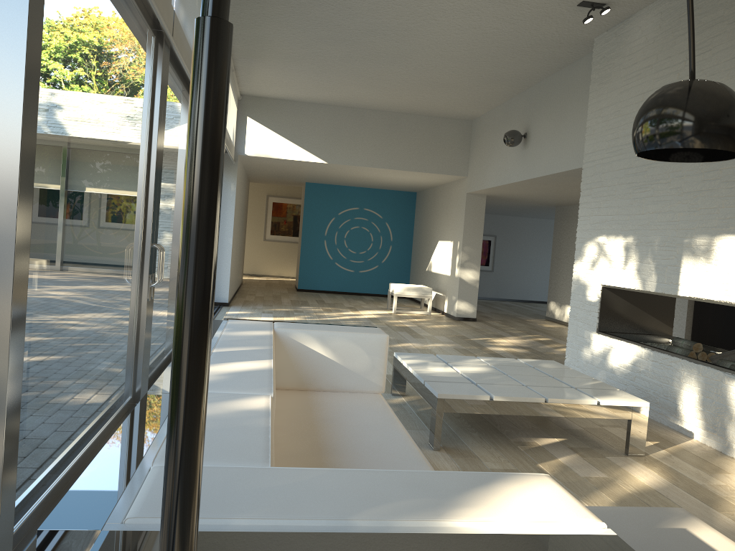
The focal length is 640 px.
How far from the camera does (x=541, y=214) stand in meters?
13.1

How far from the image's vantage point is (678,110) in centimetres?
159

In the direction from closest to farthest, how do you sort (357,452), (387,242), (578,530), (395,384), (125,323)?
1. (578,530)
2. (357,452)
3. (125,323)
4. (395,384)
5. (387,242)

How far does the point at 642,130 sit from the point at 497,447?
7.51 feet

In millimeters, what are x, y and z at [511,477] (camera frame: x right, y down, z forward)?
(269, 393, 1189)

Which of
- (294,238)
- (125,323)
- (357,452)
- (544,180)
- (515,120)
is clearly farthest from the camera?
(294,238)

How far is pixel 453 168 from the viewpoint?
963cm

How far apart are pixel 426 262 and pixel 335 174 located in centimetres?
242

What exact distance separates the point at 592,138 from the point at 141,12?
13.2 feet

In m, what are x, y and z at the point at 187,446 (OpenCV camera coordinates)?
(-0.12, 0.12, 0.42)

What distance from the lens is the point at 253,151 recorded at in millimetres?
9180

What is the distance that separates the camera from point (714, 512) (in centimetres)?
282

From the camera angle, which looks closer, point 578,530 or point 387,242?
point 578,530

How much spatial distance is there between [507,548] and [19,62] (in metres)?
1.56

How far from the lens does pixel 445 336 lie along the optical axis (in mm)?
7895

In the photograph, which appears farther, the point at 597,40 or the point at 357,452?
the point at 597,40

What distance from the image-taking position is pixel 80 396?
2435 millimetres

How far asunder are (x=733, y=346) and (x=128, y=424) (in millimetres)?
7818

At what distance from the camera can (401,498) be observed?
105 centimetres

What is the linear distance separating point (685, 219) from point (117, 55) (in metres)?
3.60

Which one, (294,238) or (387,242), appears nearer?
(387,242)

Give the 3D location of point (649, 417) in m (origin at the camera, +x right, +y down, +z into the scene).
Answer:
(1.98, 1.06, 4.47)

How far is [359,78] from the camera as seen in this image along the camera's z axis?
770cm
